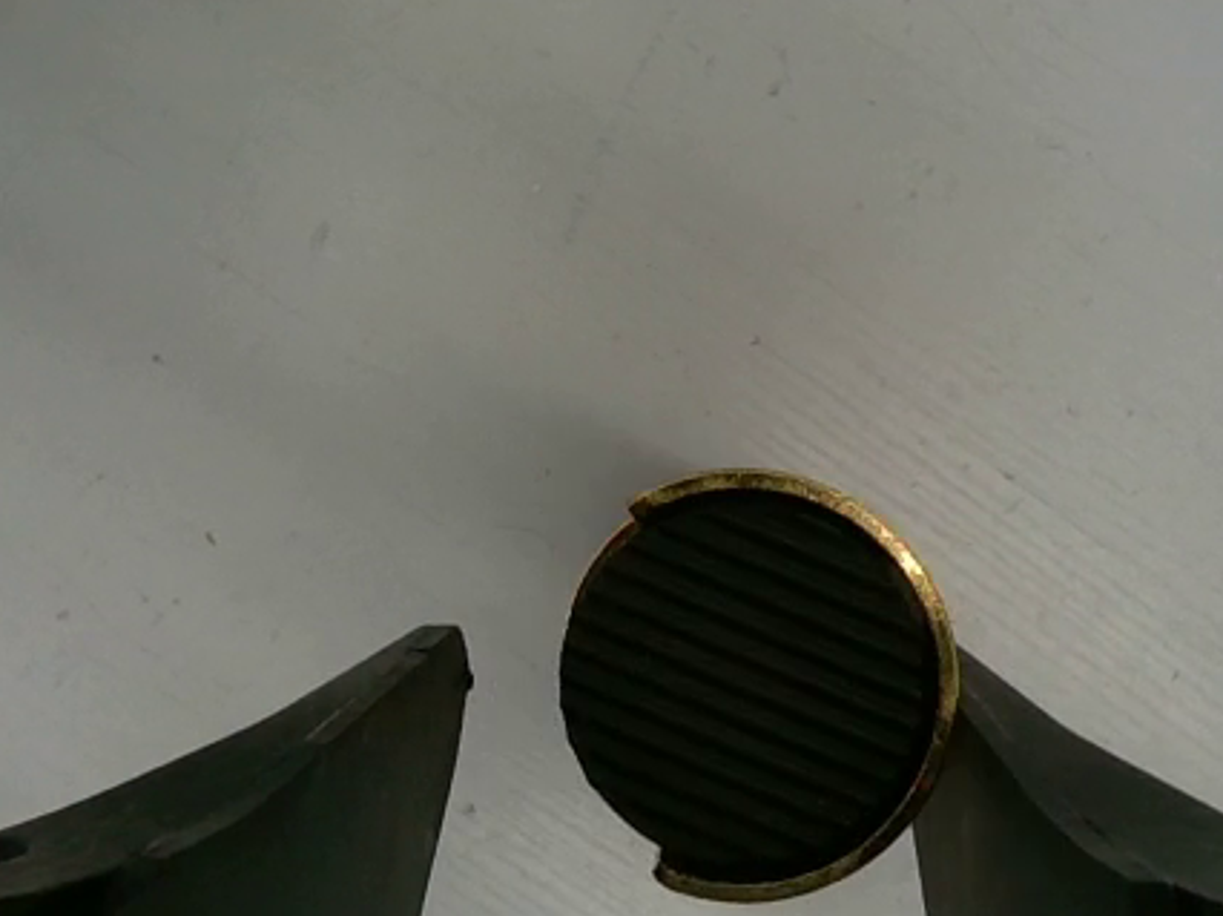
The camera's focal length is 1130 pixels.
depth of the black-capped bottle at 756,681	12.6 centimeters
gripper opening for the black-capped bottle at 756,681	4.4 centimeters
